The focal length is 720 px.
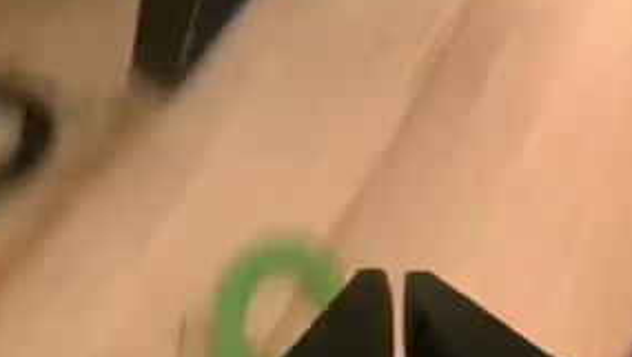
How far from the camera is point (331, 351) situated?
7.7cm

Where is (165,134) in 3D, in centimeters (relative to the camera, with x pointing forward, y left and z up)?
(23.5, 4.9, 1.4)

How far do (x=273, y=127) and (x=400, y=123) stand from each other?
0.155 ft

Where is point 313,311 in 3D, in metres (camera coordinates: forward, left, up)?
(0.232, 0.001, -0.043)

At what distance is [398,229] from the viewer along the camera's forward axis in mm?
249

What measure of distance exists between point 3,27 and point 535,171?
193 mm

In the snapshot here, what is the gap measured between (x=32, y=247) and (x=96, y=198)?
0.077ft

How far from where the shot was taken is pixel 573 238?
0.268 metres

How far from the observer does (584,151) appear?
0.280 meters

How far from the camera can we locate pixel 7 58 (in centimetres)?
22.7

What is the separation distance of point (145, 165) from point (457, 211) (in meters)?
0.110

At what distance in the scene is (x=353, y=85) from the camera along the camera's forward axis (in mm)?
259

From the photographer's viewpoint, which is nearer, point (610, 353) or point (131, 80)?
point (131, 80)

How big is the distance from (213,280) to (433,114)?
0.102 metres

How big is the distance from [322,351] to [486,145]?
0.205 metres

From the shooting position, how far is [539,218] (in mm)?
266

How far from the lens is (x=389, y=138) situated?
258 mm

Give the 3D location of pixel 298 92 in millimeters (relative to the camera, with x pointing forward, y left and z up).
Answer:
(253, 6, 30)

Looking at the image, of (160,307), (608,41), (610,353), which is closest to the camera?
(160,307)

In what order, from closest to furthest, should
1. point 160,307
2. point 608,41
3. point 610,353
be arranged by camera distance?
point 160,307, point 610,353, point 608,41

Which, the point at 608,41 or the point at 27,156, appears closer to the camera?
the point at 27,156

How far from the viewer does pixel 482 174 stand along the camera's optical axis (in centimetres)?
26.4

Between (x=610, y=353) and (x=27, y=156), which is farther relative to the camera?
(x=610, y=353)
